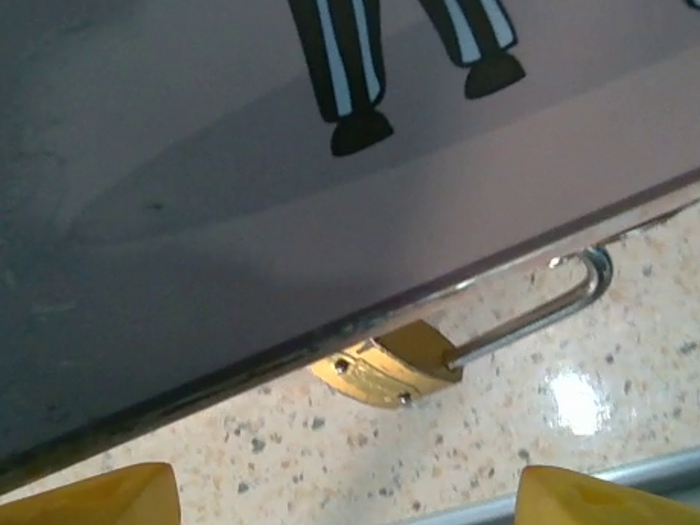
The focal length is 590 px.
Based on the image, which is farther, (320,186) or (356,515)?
(356,515)

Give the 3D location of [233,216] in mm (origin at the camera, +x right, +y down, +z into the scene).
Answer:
(-12, -5, 61)

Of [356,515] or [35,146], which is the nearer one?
[35,146]

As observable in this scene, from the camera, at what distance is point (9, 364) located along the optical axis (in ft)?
0.194

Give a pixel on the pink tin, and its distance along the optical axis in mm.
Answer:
(232, 111), 58 mm

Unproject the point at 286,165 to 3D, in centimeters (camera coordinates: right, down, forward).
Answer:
(-0.6, -1.0, 6.0)

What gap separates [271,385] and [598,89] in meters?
0.112

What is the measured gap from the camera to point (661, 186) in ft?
0.216

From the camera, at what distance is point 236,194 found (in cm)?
6.0

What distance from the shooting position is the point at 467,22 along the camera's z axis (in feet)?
0.195

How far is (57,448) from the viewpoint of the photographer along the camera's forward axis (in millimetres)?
62

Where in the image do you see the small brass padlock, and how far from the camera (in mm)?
(385, 365), 143 mm

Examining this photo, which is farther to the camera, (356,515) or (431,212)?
(356,515)

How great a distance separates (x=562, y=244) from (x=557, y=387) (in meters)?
0.107

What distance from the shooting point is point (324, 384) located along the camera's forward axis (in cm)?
15.3

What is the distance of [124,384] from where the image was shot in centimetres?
6.2

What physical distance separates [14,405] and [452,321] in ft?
0.372

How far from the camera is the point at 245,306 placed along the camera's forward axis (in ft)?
0.206

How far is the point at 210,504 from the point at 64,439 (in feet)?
0.344
